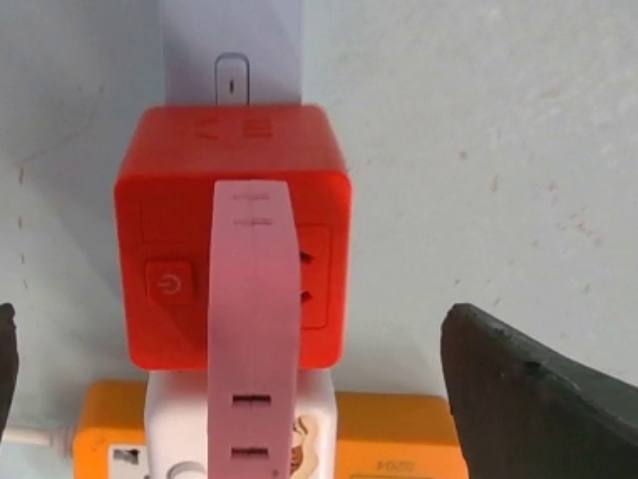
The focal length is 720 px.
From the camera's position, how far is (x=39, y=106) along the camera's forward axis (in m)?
0.25

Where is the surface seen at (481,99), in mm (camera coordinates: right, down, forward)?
(57, -50, 263)

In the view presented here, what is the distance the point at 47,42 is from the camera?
0.24 metres

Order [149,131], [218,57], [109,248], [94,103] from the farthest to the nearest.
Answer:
[109,248] → [94,103] → [218,57] → [149,131]

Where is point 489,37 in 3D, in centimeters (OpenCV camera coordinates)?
(5.7, -6.9, 25.3)

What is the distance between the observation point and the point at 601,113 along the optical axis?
0.885 feet

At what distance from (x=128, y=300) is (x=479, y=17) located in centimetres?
15.2

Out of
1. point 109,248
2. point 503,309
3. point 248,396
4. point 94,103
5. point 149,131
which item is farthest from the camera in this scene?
point 503,309

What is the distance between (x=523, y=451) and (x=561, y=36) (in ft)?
0.60

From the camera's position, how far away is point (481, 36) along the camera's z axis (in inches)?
9.94

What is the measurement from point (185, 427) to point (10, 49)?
14.1cm

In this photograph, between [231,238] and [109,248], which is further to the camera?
[109,248]

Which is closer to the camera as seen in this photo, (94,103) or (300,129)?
(300,129)

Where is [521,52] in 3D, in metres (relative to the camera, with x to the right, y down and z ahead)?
(0.069, -0.065, 0.257)

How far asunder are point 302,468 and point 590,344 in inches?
6.09

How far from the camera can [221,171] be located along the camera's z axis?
0.17 meters

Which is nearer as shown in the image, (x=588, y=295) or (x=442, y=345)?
(x=442, y=345)

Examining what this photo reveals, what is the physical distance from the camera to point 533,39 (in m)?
0.26

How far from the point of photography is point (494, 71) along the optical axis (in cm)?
25.9

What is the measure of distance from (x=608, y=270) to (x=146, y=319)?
7.66 inches

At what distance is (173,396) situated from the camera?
0.678 feet

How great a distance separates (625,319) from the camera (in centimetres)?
31.1

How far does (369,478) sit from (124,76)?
0.18 m
